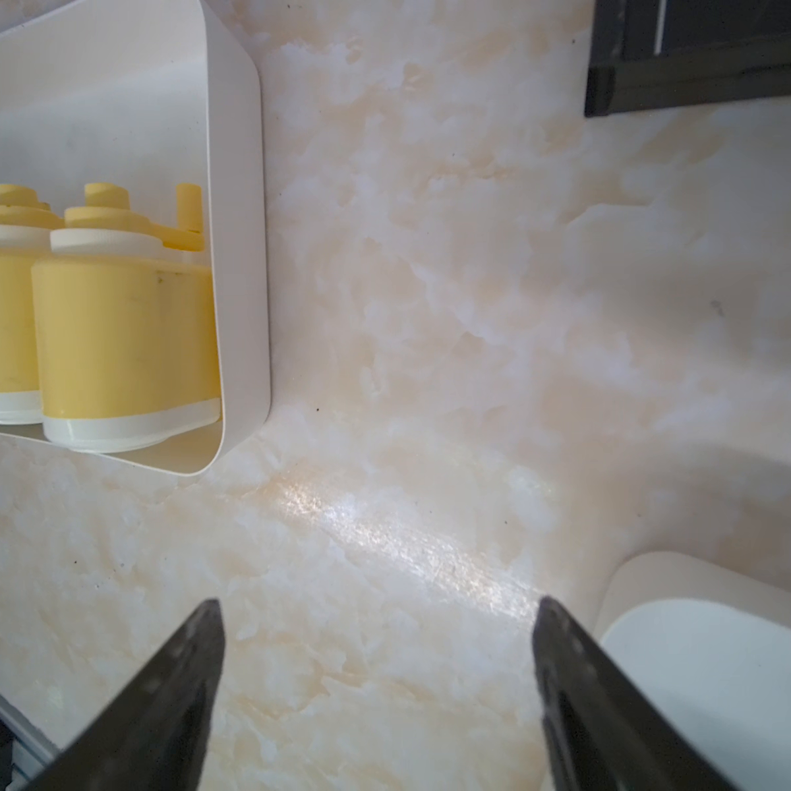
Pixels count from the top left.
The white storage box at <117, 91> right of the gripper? No
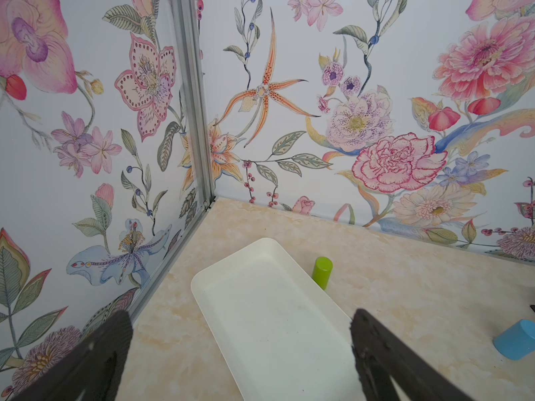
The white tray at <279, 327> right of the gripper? Yes
